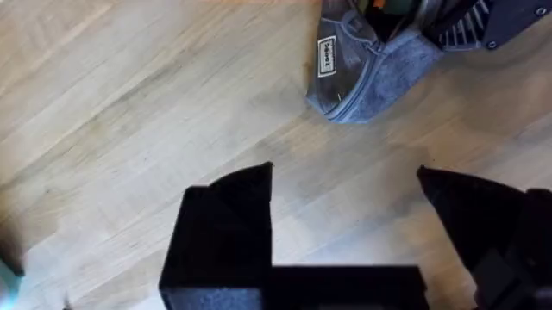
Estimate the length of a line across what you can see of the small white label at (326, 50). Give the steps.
Actual span ≈ 3.7 cm
Edges: (326, 37), (326, 76)
Apparent span = 76 - 37 = 39 px
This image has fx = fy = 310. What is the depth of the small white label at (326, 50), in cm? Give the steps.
Depth = focal length × actual span / apparent span = 310 × 3.7 / 39 = 29.4 cm
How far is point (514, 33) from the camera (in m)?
0.25
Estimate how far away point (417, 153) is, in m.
0.34
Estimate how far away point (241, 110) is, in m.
0.36
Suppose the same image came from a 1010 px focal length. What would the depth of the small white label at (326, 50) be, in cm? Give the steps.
Depth = focal length × actual span / apparent span = 1010 × 3.7 / 39 = 95.8 cm
